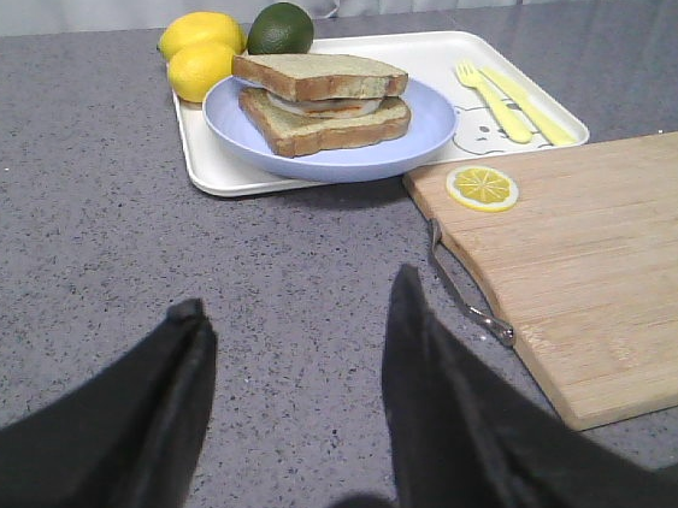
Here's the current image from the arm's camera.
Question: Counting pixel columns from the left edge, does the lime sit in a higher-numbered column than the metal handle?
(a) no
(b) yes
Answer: (a)

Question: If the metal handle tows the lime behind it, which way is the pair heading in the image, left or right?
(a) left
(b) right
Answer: (b)

